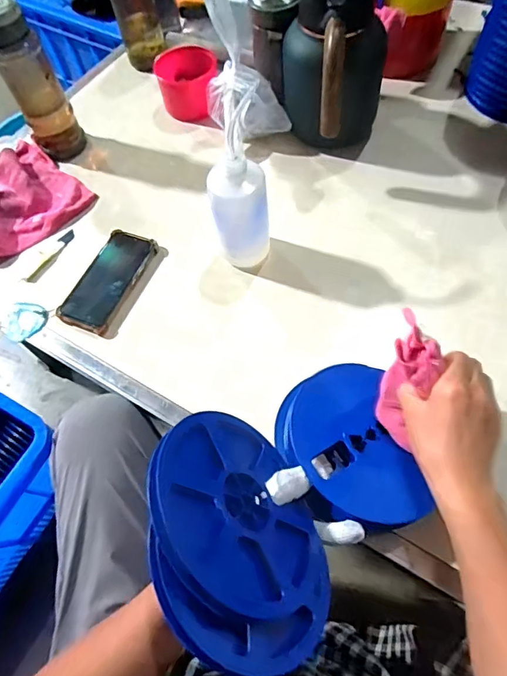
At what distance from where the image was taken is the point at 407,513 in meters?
0.446

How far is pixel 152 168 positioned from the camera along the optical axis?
76.0cm

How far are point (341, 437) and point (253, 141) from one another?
0.539 m

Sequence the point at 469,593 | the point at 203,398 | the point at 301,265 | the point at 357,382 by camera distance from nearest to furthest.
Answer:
the point at 469,593
the point at 357,382
the point at 203,398
the point at 301,265

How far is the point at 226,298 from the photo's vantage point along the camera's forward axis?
2.039ft

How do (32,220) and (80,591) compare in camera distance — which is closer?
(80,591)

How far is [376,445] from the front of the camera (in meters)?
0.469

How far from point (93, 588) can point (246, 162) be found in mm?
495

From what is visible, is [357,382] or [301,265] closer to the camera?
[357,382]

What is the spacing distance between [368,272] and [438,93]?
0.425 m

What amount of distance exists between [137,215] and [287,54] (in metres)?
0.328

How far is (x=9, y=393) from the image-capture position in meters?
1.101

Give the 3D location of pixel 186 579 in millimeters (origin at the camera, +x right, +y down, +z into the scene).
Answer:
(-49, 176, 330)

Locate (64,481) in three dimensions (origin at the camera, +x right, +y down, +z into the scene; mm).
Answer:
(-212, 161, 510)

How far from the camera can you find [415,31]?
0.782m

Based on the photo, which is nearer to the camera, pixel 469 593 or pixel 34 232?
pixel 469 593

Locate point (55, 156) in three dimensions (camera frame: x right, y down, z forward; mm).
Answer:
(-345, -315, 788)

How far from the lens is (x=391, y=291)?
0.600 m

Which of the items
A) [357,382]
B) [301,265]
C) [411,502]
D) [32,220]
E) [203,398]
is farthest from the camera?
[32,220]

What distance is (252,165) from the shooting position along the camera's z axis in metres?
0.533

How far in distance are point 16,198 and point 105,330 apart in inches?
11.31

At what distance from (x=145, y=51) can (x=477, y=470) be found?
3.039ft

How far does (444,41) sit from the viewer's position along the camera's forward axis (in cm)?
89.3
